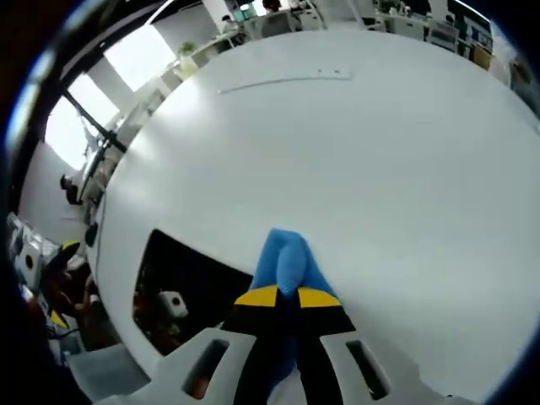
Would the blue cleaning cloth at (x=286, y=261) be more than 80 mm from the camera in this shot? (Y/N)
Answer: Y.
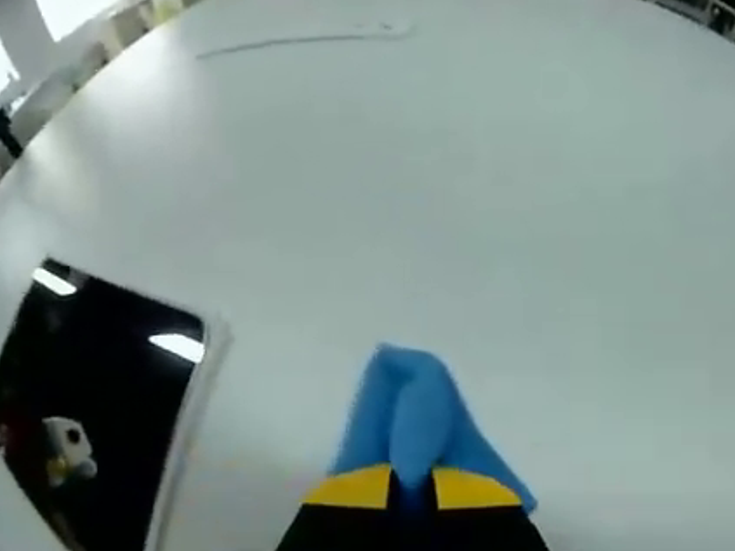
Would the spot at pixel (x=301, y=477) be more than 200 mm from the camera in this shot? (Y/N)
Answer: N.
